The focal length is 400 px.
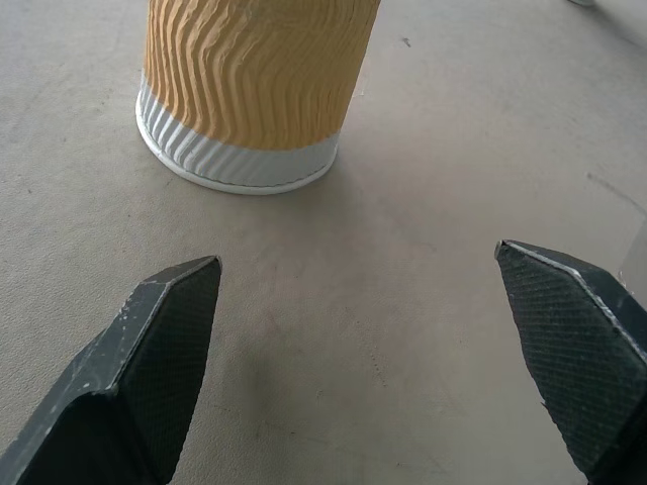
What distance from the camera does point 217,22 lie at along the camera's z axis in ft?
0.299

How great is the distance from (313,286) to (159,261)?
44 mm

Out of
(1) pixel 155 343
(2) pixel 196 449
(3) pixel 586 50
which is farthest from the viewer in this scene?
(3) pixel 586 50

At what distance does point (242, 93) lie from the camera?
103 millimetres

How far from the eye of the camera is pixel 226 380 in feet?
0.319

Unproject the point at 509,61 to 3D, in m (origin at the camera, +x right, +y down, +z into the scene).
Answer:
(0.117, -0.117, 0.253)

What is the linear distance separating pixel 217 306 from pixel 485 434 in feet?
0.269

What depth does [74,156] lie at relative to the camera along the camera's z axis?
4.68 inches

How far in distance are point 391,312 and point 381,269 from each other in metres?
0.015

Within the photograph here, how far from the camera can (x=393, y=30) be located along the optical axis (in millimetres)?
225

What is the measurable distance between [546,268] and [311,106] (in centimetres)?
7.6

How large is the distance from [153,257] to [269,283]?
33 millimetres

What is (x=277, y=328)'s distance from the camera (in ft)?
0.357

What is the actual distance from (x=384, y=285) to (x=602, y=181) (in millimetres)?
155

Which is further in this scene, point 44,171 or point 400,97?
point 400,97

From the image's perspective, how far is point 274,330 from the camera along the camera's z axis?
4.26 inches

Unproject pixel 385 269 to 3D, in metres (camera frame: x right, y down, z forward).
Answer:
(0.020, 0.008, 0.131)

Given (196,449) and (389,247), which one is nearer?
(196,449)

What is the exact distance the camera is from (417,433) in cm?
10.5

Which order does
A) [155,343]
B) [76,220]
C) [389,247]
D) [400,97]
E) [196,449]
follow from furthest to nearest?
[400,97]
[389,247]
[76,220]
[196,449]
[155,343]

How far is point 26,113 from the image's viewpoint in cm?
12.2

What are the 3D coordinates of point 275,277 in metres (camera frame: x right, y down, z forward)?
(-0.014, 0.010, 0.117)

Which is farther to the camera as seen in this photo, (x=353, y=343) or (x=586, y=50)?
(x=586, y=50)
